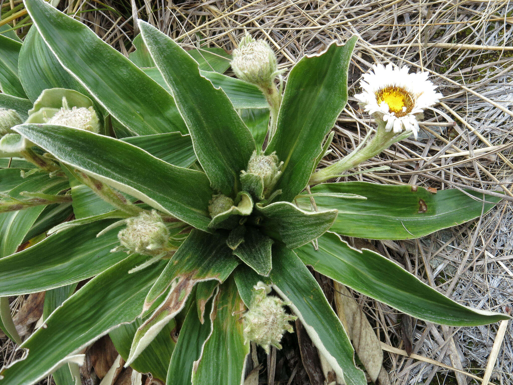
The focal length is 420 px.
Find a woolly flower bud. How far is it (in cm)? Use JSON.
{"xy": [266, 318], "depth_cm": 18.4}
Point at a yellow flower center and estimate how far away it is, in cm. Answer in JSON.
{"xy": [395, 99], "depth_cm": 22.6}
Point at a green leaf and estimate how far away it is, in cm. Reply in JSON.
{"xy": [388, 283], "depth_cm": 22.1}
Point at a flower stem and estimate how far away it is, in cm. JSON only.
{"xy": [356, 155], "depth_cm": 22.7}
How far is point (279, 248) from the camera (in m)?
0.23
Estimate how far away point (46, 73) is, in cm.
25.5
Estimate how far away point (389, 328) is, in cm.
26.4
